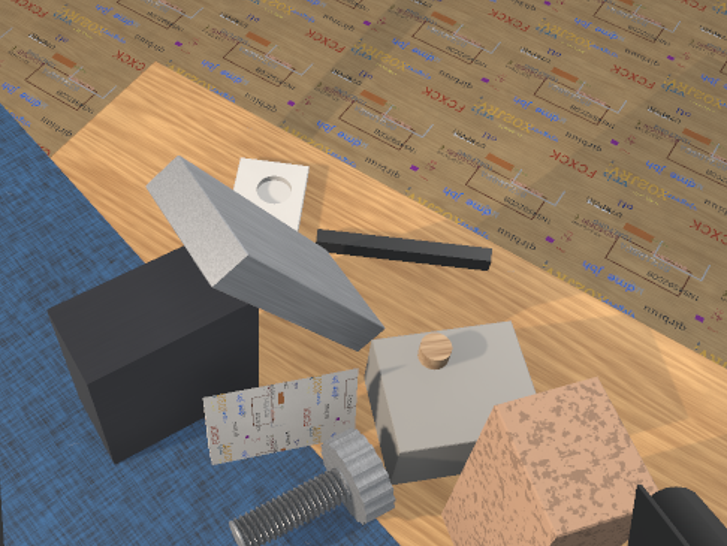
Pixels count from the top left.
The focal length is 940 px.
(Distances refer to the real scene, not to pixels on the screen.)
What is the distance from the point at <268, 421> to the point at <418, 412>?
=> Approx. 8 centimetres.
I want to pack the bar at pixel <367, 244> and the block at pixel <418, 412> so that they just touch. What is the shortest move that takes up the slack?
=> Approx. 6 centimetres.
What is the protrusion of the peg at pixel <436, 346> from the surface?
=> Approx. 1 centimetre.
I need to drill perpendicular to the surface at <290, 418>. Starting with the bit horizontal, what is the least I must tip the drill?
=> Approx. 11 deg.
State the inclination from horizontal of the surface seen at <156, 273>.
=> Approx. 0 deg.
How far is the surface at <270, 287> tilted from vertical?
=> Approx. 0 deg.
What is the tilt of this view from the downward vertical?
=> Approx. 34 deg.
